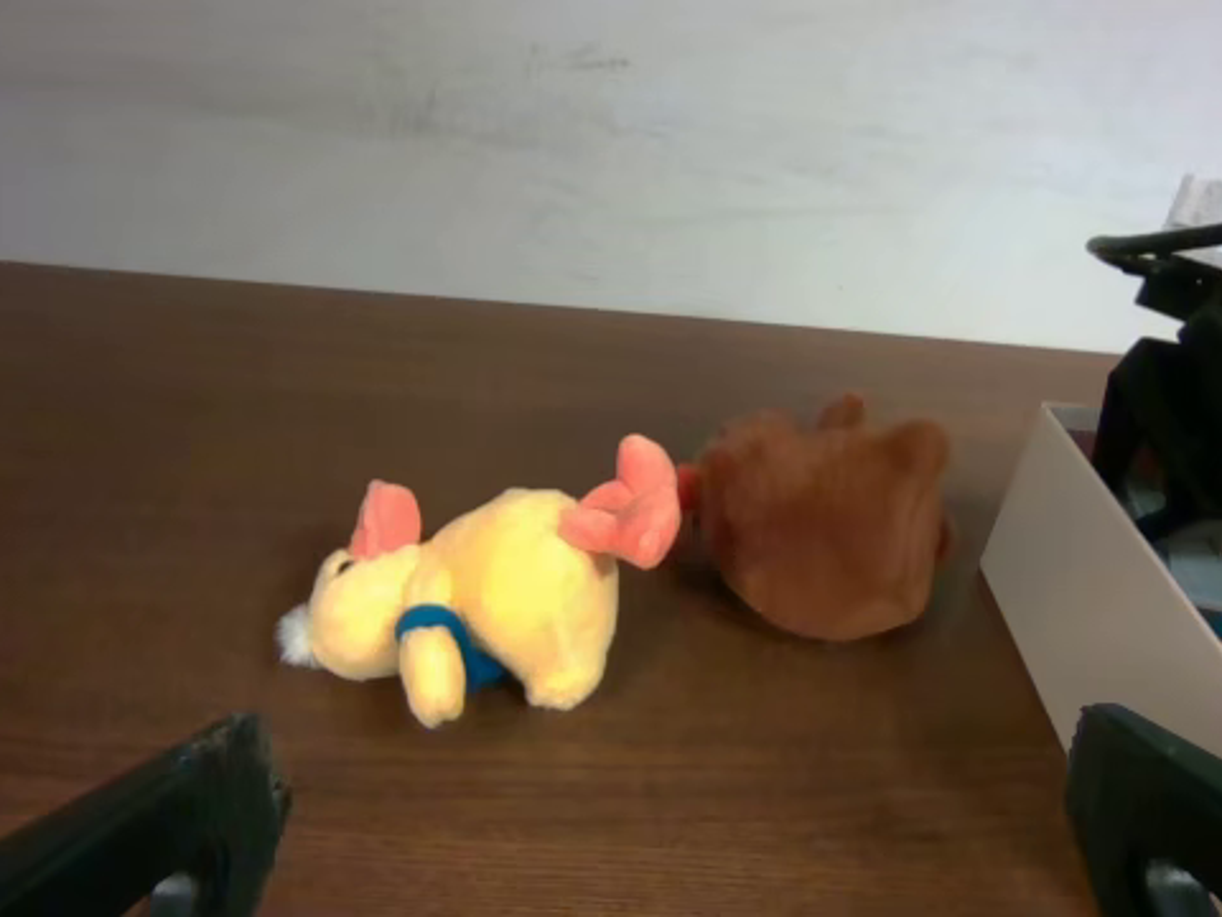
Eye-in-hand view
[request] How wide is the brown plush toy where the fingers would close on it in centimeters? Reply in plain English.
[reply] Measured across, the brown plush toy comes to 9.8 cm.
